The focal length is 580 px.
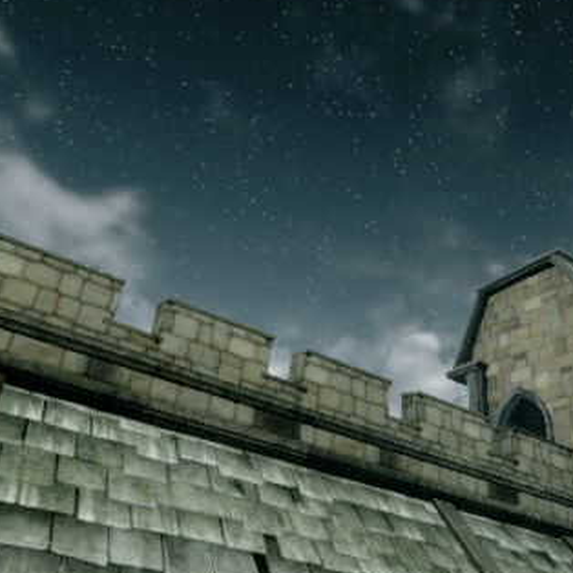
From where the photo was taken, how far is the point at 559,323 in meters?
17.9

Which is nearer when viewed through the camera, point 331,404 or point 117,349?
point 117,349

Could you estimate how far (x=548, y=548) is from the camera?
12873 mm

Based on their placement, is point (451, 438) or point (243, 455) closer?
point (243, 455)

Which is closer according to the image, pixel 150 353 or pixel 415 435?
pixel 150 353

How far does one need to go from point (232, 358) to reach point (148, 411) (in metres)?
1.88

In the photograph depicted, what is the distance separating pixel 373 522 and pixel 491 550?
3040mm

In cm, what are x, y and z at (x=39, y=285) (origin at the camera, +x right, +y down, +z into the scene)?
(-399, 3, 933)

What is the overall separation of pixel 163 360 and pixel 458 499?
7.08m

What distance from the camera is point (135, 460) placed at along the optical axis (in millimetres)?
8531

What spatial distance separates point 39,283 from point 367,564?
688cm

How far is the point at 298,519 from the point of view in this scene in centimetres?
923

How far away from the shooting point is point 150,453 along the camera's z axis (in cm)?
885

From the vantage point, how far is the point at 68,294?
375 inches

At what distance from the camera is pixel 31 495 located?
6.96 metres

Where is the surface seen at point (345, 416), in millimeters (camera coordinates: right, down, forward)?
(1162, 2649, 11537)

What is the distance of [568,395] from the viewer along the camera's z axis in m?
16.7

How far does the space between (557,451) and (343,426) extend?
22.3ft

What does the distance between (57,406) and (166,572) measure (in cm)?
322

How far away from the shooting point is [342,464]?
36.2 feet

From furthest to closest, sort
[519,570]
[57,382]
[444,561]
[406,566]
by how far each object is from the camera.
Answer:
[519,570]
[444,561]
[406,566]
[57,382]

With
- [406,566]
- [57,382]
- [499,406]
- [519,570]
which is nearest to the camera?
[57,382]

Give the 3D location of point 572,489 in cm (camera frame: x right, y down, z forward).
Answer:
(704, 509, 1435)
